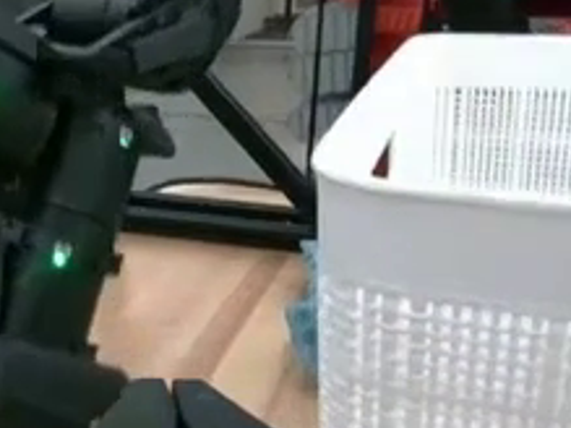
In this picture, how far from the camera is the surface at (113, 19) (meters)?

roughly 0.358 meters

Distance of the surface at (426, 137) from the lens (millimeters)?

roughly 399 millimeters

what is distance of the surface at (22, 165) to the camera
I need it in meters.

roughly 0.335 meters

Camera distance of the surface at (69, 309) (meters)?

roughly 0.333 meters

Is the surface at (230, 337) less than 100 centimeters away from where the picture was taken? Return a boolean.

true

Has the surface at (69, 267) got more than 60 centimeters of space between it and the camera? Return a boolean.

false

